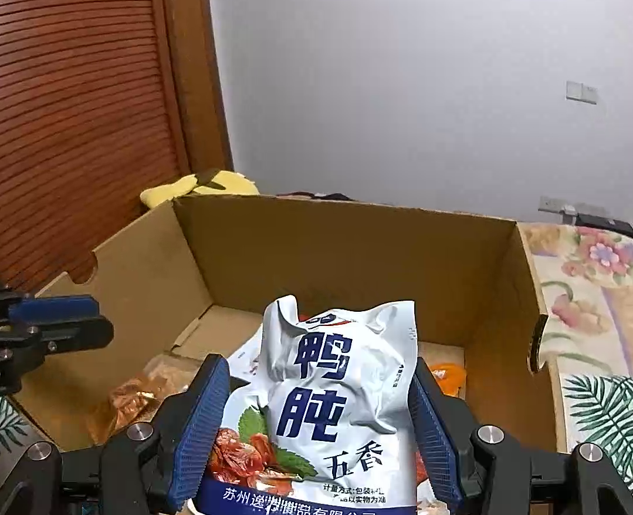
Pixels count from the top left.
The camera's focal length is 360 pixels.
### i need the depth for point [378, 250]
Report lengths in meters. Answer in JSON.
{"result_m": 0.280}

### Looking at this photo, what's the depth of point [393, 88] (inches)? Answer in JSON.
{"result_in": 64.8}

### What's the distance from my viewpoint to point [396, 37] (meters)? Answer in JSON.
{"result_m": 1.496}

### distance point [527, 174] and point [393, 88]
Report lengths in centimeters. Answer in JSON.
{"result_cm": 80.8}

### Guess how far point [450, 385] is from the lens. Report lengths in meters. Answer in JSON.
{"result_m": 0.251}

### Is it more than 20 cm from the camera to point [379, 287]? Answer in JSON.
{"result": true}

